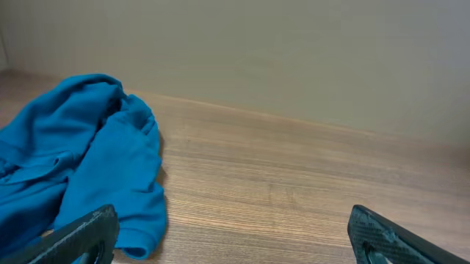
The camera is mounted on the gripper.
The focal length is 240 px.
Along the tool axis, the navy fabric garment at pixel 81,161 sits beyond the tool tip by 7.0 inches.
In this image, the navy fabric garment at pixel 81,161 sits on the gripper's left.
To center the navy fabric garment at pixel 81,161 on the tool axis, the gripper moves 7.6 inches to the left and 3.6 inches down.
